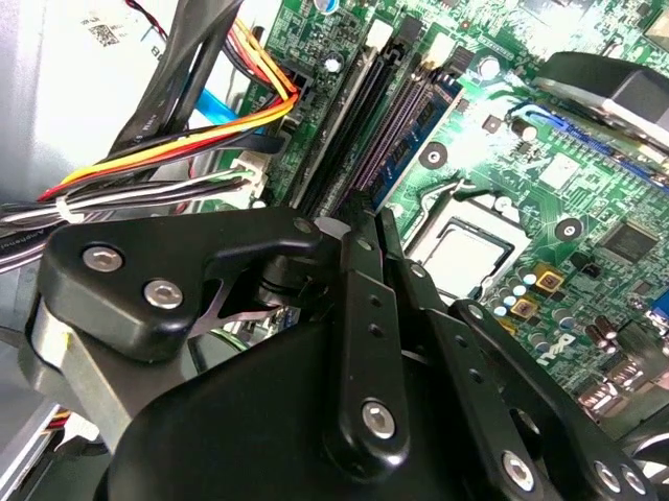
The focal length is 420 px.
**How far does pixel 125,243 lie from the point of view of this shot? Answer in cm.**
~8.1cm

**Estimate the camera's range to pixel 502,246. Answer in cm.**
~19.2cm

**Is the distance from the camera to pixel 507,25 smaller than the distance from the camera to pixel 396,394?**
no

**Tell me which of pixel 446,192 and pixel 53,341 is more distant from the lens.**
pixel 446,192

